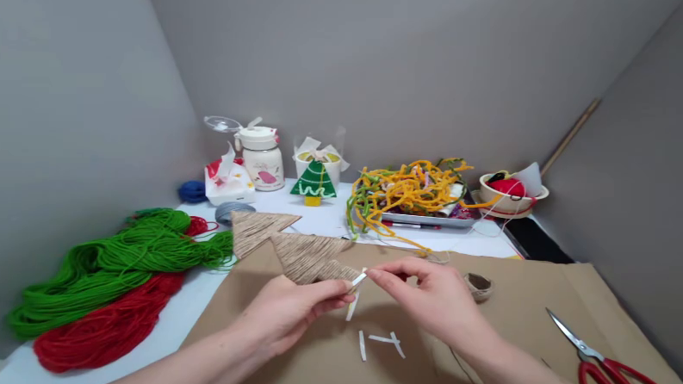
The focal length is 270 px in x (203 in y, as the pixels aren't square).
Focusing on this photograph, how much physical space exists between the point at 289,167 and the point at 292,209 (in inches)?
5.37

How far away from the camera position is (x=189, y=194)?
0.577m

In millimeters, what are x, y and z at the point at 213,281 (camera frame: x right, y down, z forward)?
(-194, 182, 391)

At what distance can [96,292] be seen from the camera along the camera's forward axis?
0.991 feet

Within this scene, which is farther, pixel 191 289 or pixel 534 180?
pixel 534 180

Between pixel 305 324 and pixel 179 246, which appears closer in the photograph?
pixel 305 324

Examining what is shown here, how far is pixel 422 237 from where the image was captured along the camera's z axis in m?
0.507

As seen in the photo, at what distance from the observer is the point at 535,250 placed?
520 mm

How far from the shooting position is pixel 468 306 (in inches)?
8.27

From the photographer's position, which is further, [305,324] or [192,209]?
[192,209]

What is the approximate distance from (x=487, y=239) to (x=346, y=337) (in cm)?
37.3

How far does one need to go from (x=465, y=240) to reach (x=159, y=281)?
516 mm

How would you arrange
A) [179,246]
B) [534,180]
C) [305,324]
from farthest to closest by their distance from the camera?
[534,180] > [179,246] > [305,324]

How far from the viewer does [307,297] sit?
23.6 centimetres

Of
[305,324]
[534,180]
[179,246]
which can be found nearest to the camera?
[305,324]

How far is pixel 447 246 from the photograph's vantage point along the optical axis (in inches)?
19.10

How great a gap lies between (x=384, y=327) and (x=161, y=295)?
306mm

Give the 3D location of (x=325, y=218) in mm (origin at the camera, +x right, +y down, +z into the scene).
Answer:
(-33, 75, 566)

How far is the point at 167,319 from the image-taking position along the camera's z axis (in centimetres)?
33.3

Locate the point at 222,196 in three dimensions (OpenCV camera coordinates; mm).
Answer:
(-246, 15, 566)

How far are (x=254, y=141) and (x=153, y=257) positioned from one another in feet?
1.128

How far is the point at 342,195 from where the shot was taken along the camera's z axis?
0.636 metres

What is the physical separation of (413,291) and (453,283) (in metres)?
0.037
